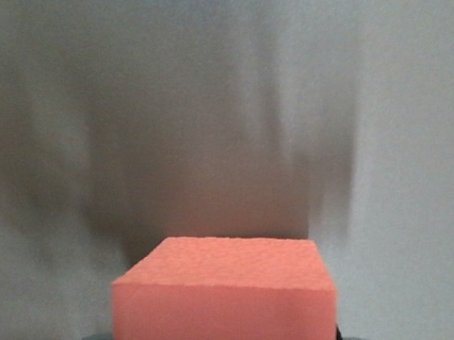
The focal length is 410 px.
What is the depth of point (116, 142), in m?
0.150
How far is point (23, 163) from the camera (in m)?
0.149
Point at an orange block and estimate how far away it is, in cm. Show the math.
Position in the image: (225, 323)
Edges: (113, 330), (335, 330)
Size in pixels = 335 − 113 = 222 px
Actual size ≈ 5.7 cm
Distance = focal length × actual size ÷ size in pixels = 410 × 5.7 ÷ 222 = 10.5 cm
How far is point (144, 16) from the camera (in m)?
0.140
